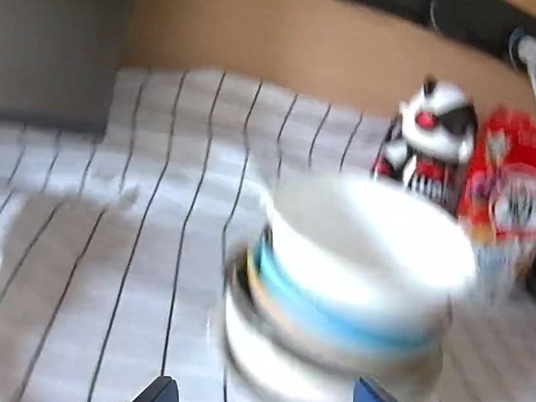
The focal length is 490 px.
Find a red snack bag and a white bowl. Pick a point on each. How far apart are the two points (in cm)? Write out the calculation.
Red snack bag: pixel (525, 165), depth ≈ 54.9 cm
White bowl: pixel (337, 224), depth ≈ 34.3 cm
Difference in the image plane ≈ 30.1 cm
Depth difference = 54.9 - 34.3 = 20.6 cm
Distance = √(difference in the image plane² + depth difference²) = √(30.1² + 20.6²) = 36.5 cm
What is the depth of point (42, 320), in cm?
36.0
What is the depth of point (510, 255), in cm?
57.5
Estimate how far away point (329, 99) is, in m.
0.604
